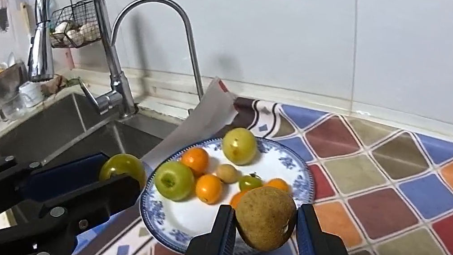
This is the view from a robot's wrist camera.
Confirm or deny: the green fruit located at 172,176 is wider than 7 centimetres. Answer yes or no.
No.
